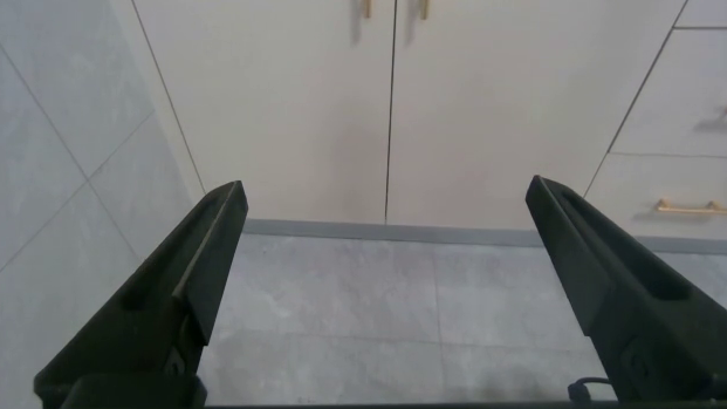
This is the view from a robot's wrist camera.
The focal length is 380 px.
Is the camera more than 50 cm away from the point at (256, 222)? Return JSON.
Answer: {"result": true}
Is the camera more than 70 cm away from the point at (432, 15)? Return JSON.
Answer: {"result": false}
Is the camera more than 40 cm away from the point at (549, 140)? Return JSON.
Answer: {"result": true}
Is the camera more than 120 cm away from the point at (551, 155)? Return JSON.
Answer: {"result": false}
Is the camera more than 40 cm away from the point at (652, 12)? Return JSON.
Answer: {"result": true}
